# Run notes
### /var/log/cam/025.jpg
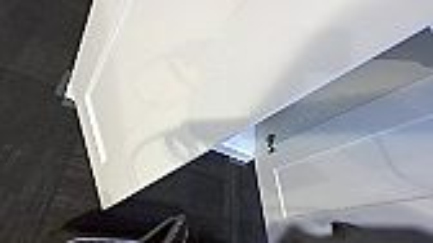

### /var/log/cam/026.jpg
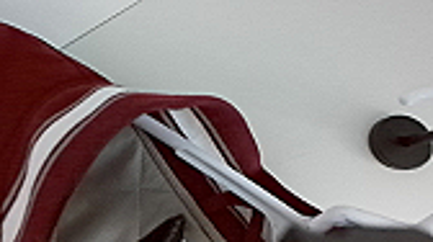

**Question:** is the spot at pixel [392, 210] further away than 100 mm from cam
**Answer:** yep

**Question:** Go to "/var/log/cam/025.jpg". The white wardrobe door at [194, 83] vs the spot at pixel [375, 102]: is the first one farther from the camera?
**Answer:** nope

